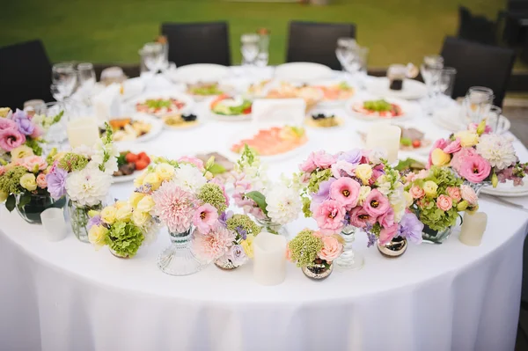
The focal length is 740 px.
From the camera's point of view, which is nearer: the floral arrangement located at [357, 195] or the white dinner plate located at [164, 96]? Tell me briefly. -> The floral arrangement is closest.
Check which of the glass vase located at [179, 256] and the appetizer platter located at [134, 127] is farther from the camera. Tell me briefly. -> The appetizer platter is further away.
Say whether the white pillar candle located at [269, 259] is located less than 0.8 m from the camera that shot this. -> No.
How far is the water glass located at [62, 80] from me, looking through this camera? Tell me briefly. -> Looks like 2.32 m.
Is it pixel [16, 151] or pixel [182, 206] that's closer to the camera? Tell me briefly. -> Pretty sure it's pixel [182, 206].
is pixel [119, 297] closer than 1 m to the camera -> No.
